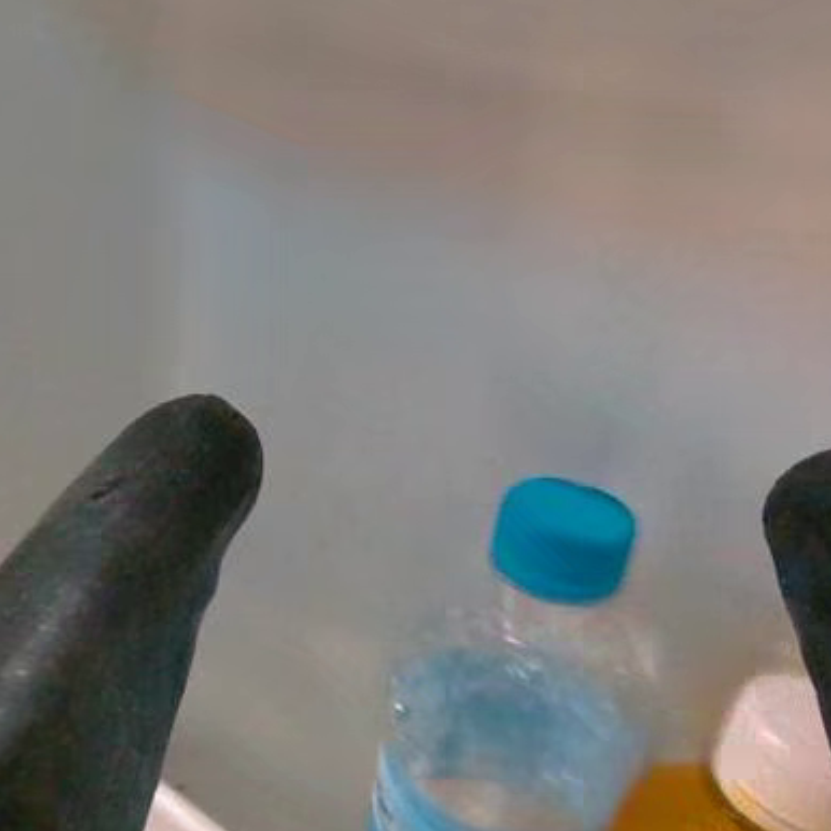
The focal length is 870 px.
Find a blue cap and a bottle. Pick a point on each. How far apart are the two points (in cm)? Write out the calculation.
Blue cap: at (562, 532), depth ≈ 15.7 cm
Bottle: at (515, 750), depth ≈ 17.2 cm
Gap in the image plane ≈ 4.5 cm
Depth gap = 17.2 - 15.7 = 1.5 cm
Straight-line distance = sqrt(gap in the image plane^2 + depth gap^2) = sqrt(4.5^2 + 1.5^2) = 4.7 cm
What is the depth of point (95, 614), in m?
0.064
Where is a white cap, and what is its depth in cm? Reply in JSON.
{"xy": [778, 776], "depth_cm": 14.0}
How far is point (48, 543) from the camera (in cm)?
7.0
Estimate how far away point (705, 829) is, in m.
0.152
